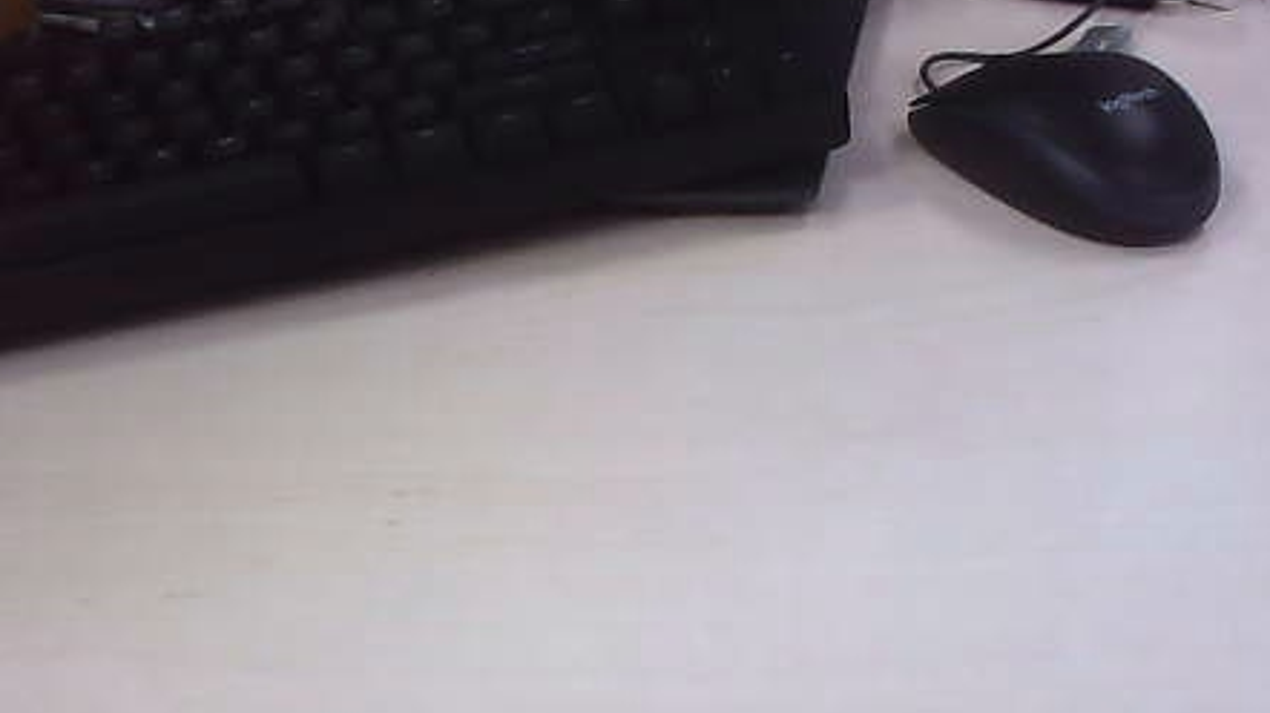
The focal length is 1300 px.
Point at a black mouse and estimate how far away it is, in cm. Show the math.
Location: (1073, 148)
Opposite edges: (962, 75), (1216, 203)
Apparent size = sqrt((1216 - 962)^2 + (203 - 75)^2) = 284 px
Real size ≈ 8.9 cm
Distance from the camera = focal length * real size / apparent size = 1300 * 8.9 / 284 = 40.7 cm
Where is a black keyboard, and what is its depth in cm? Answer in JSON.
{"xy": [271, 102], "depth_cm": 41.1}
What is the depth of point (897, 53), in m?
0.512
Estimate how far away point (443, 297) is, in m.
0.396
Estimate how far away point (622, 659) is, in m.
0.276
